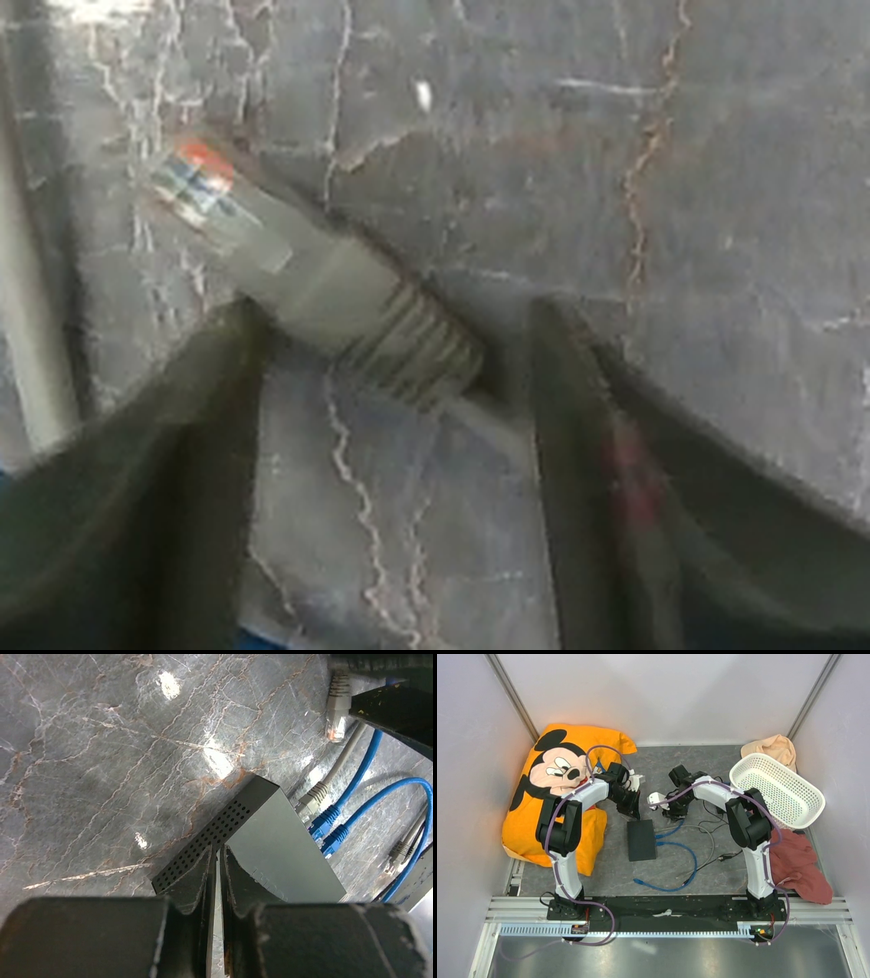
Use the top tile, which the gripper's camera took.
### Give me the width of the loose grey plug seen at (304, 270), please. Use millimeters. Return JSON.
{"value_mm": 14}

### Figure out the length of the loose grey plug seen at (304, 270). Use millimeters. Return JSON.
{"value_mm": 46}

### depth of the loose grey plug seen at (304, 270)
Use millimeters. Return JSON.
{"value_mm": 143}

